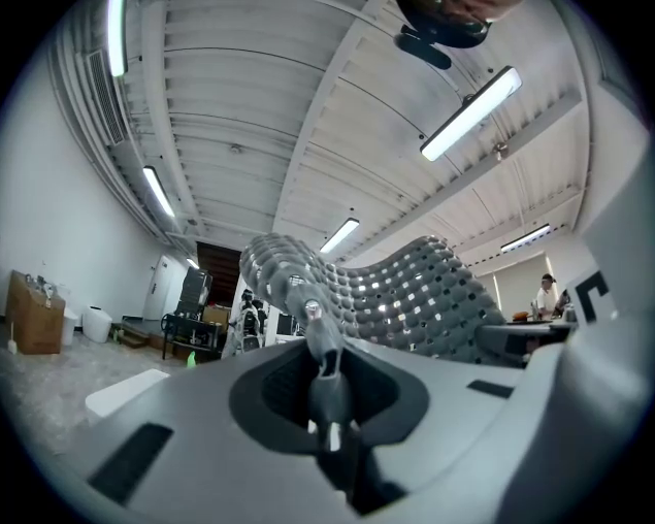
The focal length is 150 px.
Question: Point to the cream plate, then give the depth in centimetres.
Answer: not in this picture

